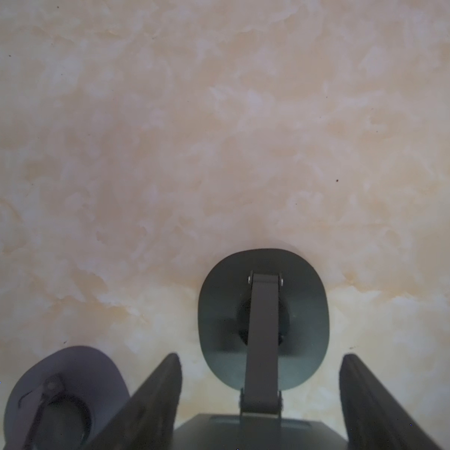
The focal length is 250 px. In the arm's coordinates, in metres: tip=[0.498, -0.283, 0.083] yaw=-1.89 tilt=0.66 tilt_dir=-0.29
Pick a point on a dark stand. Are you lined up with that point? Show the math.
Dark stand: pixel (262, 311)
Going straight down, the gripper lands at: (258, 363)
Error right in the picture ≈ 0.001 m
Error up in the picture ≈ 0.015 m
Picture right, in the arm's axes = (cos(yaw), sin(yaw)) = (cos(-1.89), sin(-1.89)) = (-0.314, -0.949)
Picture up, in the arm's axes = (-sin(yaw), cos(yaw)) = (0.949, -0.314)
Move = error right × picture right + error up × picture up = 0.001 × (-0.314, -0.949) + 0.015 × (0.949, -0.314) = (0.014, -0.006) m
Goal = tip + move = (0.498, -0.283) + (0.014, -0.006) = (0.512, -0.289) m
Length of the move = √(0.014² + (-0.006)²) = 0.015 m
Lined up (within 0.02 m)? 0.015 < 0.02, so yes
